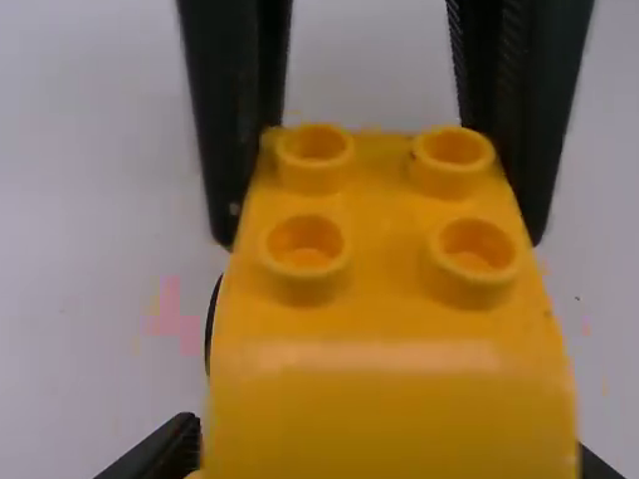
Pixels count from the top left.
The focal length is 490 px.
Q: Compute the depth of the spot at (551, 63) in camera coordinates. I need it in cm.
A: Around 5.6 centimeters.
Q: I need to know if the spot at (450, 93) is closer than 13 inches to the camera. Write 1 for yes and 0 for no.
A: 1
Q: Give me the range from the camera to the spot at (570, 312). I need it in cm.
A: It's 12.0 centimeters away.
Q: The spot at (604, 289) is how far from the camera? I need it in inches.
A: The depth is 4.9 inches.
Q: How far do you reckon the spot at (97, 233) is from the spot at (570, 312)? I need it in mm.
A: 131 millimeters
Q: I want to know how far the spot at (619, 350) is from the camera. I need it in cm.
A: It's about 11.3 centimeters away.
